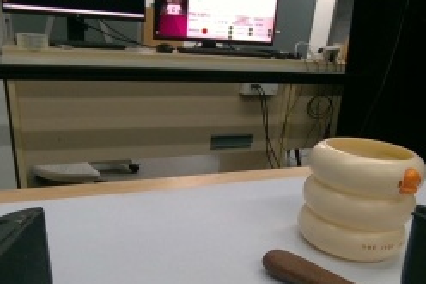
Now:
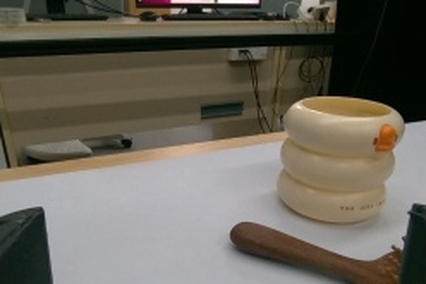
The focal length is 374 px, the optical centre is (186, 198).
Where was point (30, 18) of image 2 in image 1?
[52, 43]
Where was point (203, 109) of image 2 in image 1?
[213, 139]
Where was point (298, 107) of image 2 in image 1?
[322, 146]
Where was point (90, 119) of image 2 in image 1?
[102, 143]
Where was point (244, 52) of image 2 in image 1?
[256, 87]
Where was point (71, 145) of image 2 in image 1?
[79, 167]
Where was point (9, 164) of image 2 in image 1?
[19, 182]
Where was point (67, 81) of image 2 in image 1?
[83, 105]
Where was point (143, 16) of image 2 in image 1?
[160, 47]
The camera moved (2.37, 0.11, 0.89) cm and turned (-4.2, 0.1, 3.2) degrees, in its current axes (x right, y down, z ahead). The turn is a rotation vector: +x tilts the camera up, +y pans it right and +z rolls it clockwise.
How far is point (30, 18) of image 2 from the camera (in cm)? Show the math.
Match in image 1: (52, 43)
Lens distortion: small
Corrected for the turn = (52, 43) rotated by (4.2, -0.1, -3.2) degrees = (37, 18)
Shift in x = 37 - 30 = 7 px, too small to triangulate
Estimated depth ~ 132.7 cm
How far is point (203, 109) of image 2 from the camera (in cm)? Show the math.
Match in image 1: (213, 139)
Lens distortion: small
Corrected for the turn = (213, 139) rotated by (4.2, -0.1, -3.2) degrees = (209, 109)
Shift in x = 209 - 203 = 6 px, too small to triangulate
Estimated depth ~ 163.5 cm
